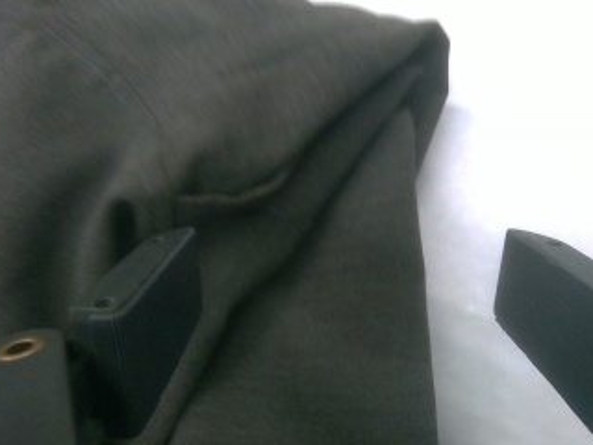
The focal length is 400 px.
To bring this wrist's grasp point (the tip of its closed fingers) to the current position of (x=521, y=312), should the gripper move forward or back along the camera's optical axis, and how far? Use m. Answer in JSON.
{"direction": "back", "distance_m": 0.027}

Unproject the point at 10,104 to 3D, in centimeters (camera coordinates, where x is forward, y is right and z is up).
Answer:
(11.8, -8.2, 3.4)

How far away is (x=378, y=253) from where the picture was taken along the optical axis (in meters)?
0.104

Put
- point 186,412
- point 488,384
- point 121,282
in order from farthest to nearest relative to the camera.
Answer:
point 488,384 → point 186,412 → point 121,282

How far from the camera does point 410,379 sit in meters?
0.096

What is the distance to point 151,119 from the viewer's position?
10.9 cm

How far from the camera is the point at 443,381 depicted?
13.6cm

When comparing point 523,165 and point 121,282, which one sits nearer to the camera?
point 121,282

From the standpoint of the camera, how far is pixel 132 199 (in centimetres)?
10.0

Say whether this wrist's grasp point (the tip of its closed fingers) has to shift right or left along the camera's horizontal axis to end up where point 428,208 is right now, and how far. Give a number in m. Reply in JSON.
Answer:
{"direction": "right", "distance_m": 0.039}

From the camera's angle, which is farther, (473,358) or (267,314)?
(473,358)

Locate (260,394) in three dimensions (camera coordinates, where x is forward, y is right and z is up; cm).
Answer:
(9.6, -0.8, -4.1)

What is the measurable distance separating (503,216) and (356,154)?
0.230 feet

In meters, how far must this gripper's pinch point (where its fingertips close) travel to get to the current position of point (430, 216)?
0.058

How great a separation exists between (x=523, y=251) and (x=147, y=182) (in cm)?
8.7

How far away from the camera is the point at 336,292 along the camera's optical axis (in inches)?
4.12

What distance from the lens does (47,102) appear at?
117 mm

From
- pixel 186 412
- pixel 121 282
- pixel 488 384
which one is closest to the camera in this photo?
pixel 121 282

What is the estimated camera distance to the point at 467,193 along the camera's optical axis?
152 millimetres

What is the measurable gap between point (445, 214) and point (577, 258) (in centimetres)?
7.6

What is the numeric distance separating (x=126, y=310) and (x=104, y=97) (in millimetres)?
77

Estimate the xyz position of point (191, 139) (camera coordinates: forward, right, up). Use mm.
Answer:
(97, -25, 20)

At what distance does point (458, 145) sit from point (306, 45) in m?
0.082

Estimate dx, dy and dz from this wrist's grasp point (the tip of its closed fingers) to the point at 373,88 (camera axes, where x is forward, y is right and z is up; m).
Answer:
(0.004, 0.010, 0.046)

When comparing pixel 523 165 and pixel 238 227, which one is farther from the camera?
pixel 523 165

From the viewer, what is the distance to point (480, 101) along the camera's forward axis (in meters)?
0.162

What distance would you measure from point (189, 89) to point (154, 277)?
57 millimetres
